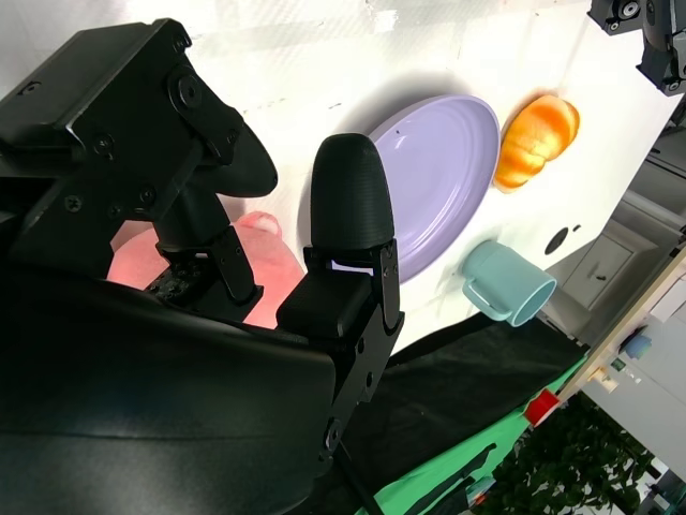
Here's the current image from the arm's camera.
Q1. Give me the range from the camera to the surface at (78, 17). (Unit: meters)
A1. 0.183 meters

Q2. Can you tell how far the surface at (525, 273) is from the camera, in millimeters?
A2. 507 millimeters

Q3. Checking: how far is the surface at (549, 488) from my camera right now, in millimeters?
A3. 4226 millimeters

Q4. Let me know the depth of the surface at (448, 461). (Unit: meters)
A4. 0.901 meters

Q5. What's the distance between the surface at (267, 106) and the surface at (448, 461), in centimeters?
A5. 87.0 centimeters

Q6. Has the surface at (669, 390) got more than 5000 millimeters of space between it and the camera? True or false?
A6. False

